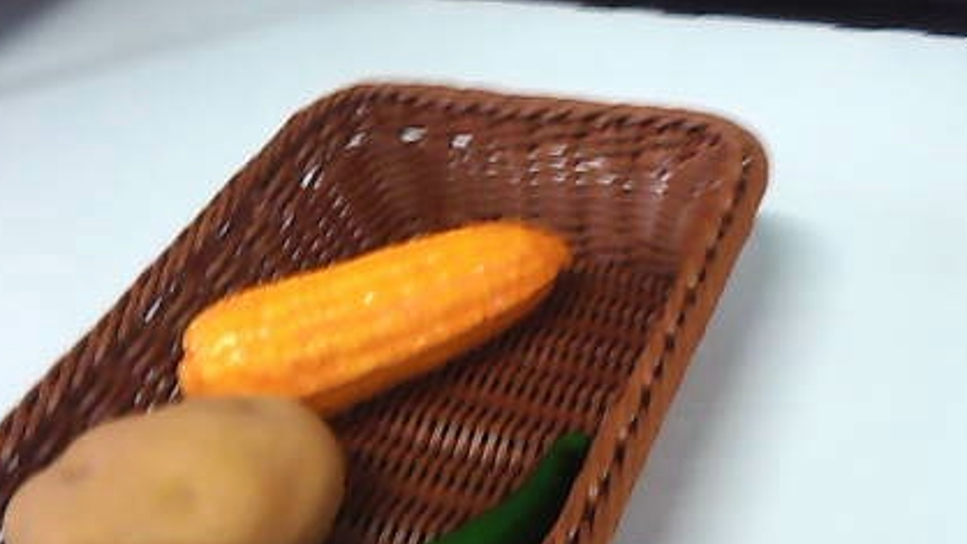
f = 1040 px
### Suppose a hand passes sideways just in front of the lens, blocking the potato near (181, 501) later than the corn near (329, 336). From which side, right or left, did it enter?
Right

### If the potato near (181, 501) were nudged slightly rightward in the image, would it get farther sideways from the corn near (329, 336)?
No

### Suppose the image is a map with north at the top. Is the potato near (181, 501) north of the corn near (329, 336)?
No

